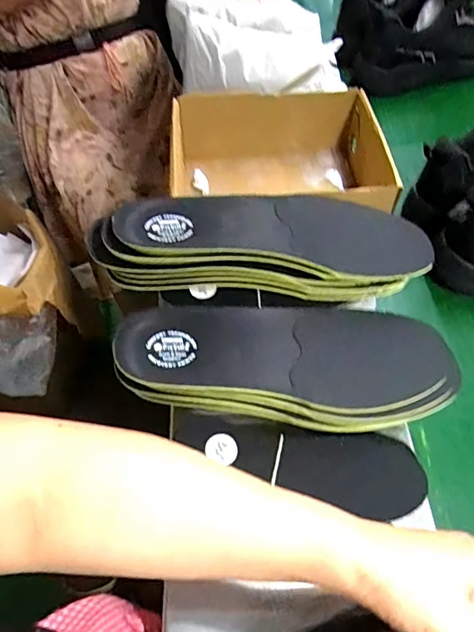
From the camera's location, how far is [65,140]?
962 millimetres

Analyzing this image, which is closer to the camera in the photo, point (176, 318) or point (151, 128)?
point (176, 318)

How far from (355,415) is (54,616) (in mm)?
297

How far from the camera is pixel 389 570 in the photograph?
247 millimetres

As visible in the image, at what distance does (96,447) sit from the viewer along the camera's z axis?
0.26 meters

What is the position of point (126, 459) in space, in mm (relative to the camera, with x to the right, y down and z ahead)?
(-59, 77, 256)

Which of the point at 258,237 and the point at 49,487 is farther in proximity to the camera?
the point at 258,237

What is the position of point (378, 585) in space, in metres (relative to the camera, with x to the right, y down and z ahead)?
(0.073, 0.140, 0.245)

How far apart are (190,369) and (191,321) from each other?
44 mm

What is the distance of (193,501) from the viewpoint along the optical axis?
0.838ft

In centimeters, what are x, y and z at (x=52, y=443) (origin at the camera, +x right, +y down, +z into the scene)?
(-9.5, 6.6, 24.7)

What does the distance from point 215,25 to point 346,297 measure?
1.560ft

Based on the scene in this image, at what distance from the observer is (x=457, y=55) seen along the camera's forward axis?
0.86 m

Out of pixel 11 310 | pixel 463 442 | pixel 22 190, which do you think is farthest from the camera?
pixel 22 190

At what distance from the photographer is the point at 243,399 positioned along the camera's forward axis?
0.40 metres

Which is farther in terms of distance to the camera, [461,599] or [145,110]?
[145,110]

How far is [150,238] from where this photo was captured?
427 millimetres

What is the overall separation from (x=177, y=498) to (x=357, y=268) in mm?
272

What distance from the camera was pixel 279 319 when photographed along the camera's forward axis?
1.375 feet

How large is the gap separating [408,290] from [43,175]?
33.89 inches

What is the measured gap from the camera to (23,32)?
0.86 metres

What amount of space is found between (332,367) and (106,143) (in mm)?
825

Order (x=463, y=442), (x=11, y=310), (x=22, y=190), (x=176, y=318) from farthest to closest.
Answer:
(x=22, y=190) → (x=11, y=310) → (x=463, y=442) → (x=176, y=318)
